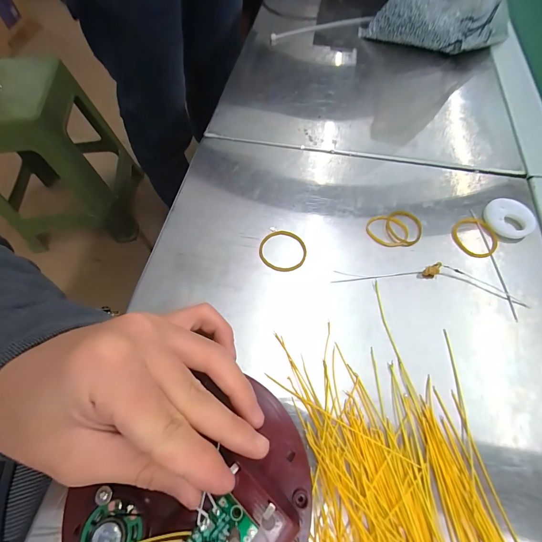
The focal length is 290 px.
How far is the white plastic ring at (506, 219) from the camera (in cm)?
23.6
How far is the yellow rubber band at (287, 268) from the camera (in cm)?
22.2
